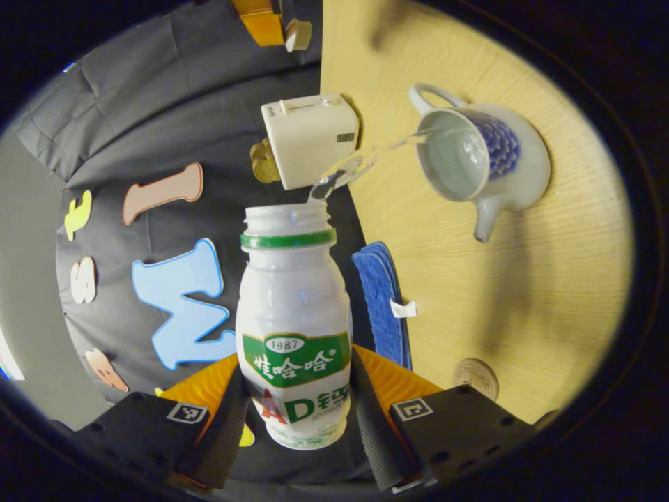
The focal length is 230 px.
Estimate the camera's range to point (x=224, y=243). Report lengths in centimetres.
Around 49.6 cm.

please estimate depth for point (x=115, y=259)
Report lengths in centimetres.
44.3 cm or so.

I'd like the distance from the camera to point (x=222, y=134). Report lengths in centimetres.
The depth is 51.2 cm.

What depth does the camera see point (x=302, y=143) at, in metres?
Around 0.337 m.

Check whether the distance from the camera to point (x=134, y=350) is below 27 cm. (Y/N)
N.

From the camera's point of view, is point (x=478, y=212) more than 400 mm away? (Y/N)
N.

